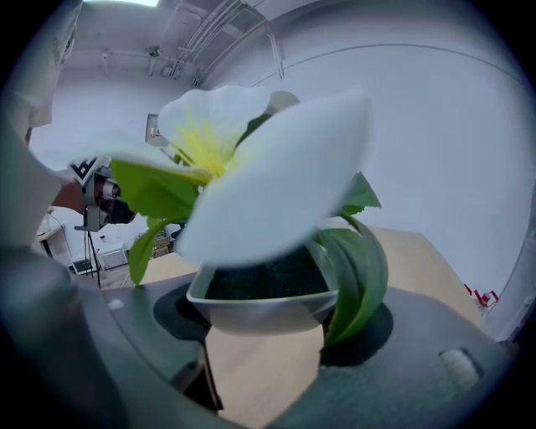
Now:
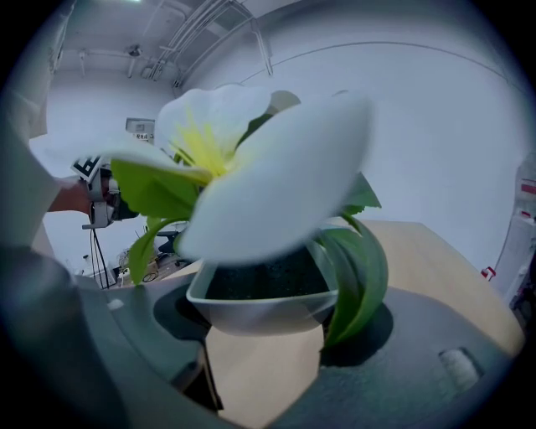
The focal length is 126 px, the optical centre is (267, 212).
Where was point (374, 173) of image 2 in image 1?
[377, 180]
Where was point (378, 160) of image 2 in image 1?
[382, 166]
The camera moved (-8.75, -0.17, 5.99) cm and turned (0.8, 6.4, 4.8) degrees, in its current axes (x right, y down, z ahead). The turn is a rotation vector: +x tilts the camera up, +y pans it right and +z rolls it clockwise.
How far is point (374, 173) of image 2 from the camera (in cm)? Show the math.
In image 1: (377, 180)
Lens distortion: too large to triangulate
Depth ≈ 63.4 cm
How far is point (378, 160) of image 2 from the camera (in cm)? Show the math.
In image 1: (382, 166)
Lens distortion: too large to triangulate
Depth ≈ 60.1 cm
